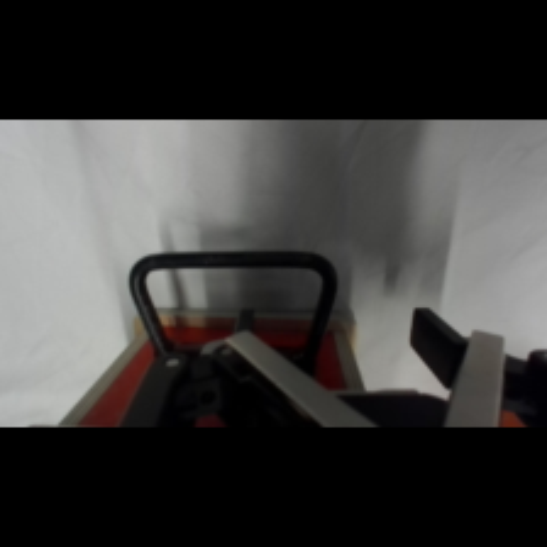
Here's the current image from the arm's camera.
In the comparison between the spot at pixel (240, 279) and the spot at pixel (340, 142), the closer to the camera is the spot at pixel (340, 142).
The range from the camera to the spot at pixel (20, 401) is 24.5 centimetres.
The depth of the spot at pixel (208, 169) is 18.0 centimetres.
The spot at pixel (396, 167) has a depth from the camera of 17.6 centimetres.
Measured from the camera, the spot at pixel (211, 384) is 10.2 centimetres away.
